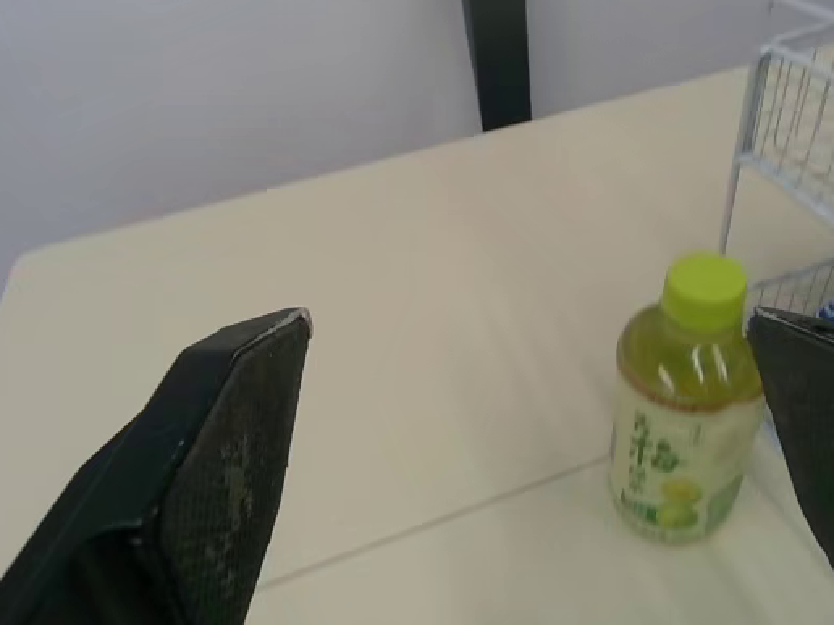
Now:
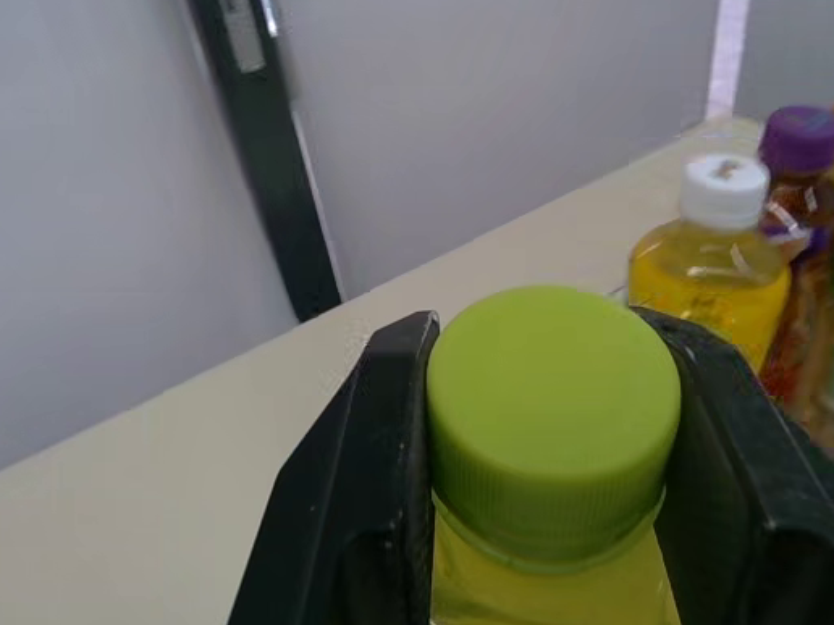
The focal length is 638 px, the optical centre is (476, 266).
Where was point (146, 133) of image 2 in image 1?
out of view
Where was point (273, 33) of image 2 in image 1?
out of view
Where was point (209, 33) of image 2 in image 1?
out of view
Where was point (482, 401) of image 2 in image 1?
moved
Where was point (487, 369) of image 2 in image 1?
moved
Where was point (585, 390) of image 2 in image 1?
moved
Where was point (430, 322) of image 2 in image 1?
on the gripper
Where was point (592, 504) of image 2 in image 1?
on the gripper
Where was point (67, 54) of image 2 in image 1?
out of view
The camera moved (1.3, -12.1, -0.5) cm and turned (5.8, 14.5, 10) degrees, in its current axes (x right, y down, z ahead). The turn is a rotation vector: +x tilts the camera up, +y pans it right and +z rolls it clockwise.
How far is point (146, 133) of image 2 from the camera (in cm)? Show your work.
In image 1: out of view, so can't triangulate
Depth by eye ≈ 60.1 cm
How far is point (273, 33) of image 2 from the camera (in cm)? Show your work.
In image 1: out of view, so can't triangulate
Depth by eye ≈ 59.4 cm
